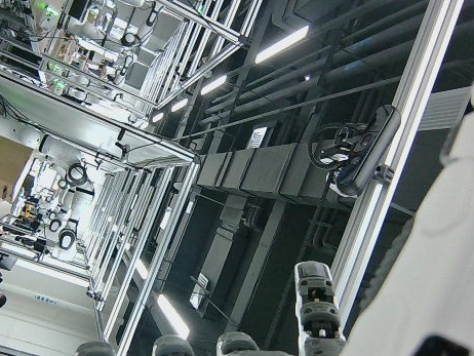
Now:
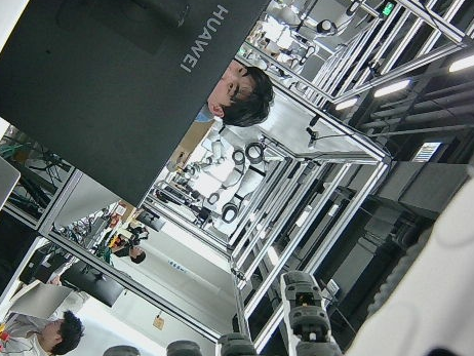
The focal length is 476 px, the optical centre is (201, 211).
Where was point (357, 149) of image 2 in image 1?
[170, 153]
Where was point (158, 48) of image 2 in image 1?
out of view
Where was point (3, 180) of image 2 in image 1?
out of view
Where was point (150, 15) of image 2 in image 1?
out of view
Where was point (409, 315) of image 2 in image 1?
on the gripper
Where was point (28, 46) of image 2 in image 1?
out of view
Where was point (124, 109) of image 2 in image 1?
out of view
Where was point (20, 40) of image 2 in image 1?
out of view
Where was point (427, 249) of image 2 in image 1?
on the gripper
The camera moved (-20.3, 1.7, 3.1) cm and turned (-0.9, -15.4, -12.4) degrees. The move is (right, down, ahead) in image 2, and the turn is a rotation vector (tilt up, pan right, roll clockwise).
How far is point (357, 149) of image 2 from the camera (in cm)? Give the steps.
Same point in image 1: (170, 153)
Lens distortion: small
With the camera's turn undone = (170, 153) rotated by (0.9, 15.4, 12.4) degrees = (313, 153)
Parallax in x = 313 − 357 = -44 px
Pixels from centre = 313 − 201 = 112 px
Depth = (focal length × move right − pixels from centre × move ahead) ÷ parallax = (476 × (-20.3) − 112 × 3.1) ÷ (-44) = (-9662.8 − 347.2) ÷ (-44) = -10010 ÷ (-44) = 227.5 cm
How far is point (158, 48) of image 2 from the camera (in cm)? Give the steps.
Same point in image 1: out of view, so can't triangulate
Estimated depth ≈ 69.8 cm
